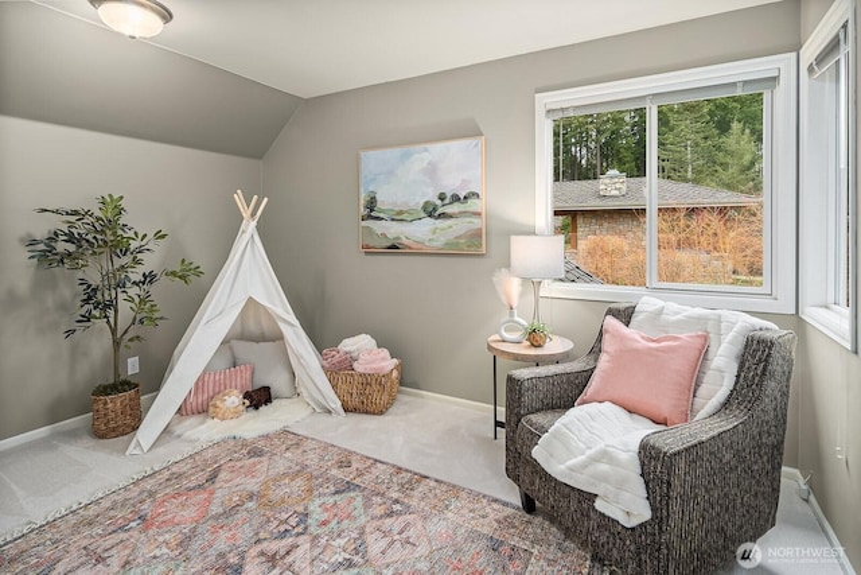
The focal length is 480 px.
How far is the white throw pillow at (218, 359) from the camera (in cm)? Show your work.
Endpoints: (203, 371), (234, 363)
True span ≈ 24.2 cm
Span in pixels = √((234 − 203)² + (371 − 363)²) = 32 px
Depth = focal length × true span / span in pixels = 480 × 24.2 / 32 = 363.0 cm
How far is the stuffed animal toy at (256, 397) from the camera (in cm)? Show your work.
Endpoints: (245, 402), (271, 394)
True span ≈ 20.6 cm
Span in pixels = √((271 − 245)² + (402 − 394)²) = 27 px
Depth = focal length × true span / span in pixels = 480 × 20.6 / 27 = 366.2 cm
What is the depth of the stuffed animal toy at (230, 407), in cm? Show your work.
Endpoints: (208, 405), (246, 405)
True span ≈ 25.7 cm
Span in pixels = 246 − 208 = 38 px
Depth = focal length × true span / span in pixels = 480 × 25.7 / 38 = 324.6 cm
